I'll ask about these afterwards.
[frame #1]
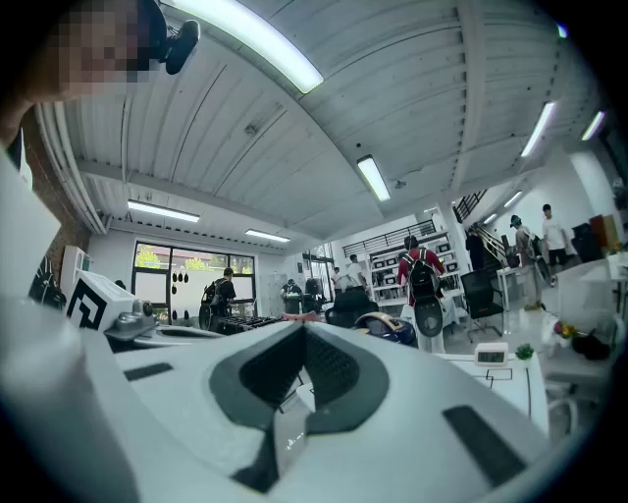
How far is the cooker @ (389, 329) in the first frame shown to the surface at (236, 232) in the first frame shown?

4.08m

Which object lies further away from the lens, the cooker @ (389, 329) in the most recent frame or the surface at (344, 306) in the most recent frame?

The surface at (344, 306) in the most recent frame

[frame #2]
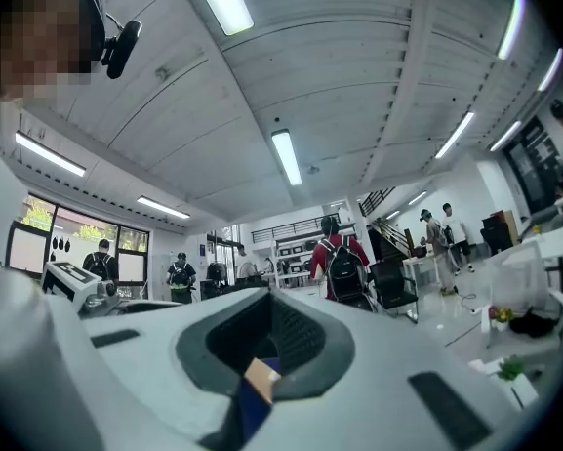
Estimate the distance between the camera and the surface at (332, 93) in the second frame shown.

1.30m

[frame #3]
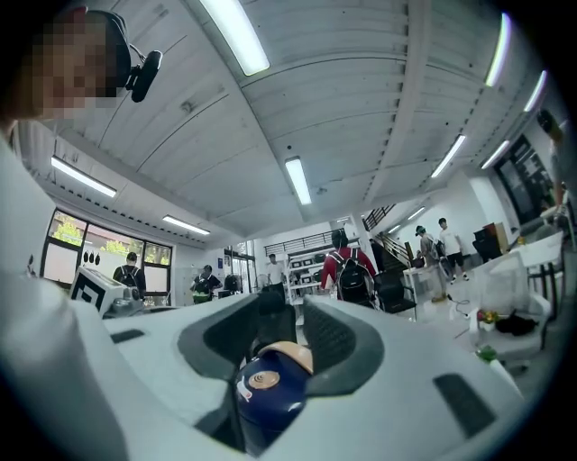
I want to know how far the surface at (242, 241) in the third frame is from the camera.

4.34m

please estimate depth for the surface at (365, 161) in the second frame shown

2.68m

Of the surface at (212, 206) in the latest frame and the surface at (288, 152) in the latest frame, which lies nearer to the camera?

The surface at (288, 152) in the latest frame

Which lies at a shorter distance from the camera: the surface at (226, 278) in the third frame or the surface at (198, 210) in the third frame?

The surface at (198, 210) in the third frame

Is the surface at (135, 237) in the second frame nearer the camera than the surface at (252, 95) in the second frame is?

No

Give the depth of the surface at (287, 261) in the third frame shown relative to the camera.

3.44m

